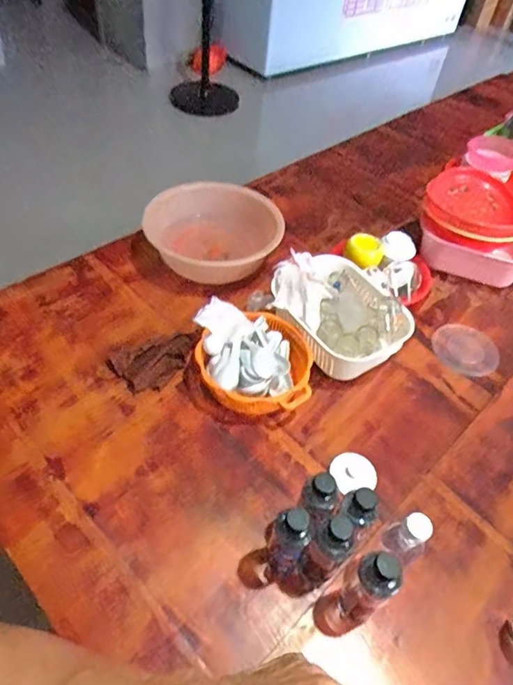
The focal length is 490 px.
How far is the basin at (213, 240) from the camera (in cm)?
118.8
